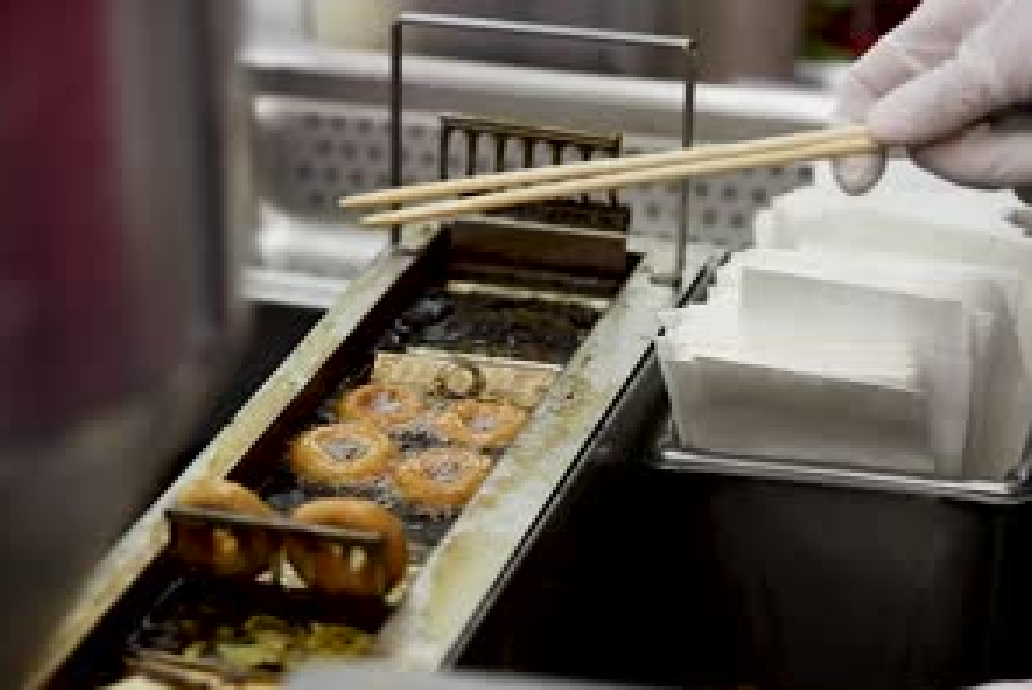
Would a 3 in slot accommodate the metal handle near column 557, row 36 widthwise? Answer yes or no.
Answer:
no
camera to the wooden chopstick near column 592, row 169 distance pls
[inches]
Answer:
approximately 55.3 in
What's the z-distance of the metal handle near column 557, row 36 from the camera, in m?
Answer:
approximately 1.604 m
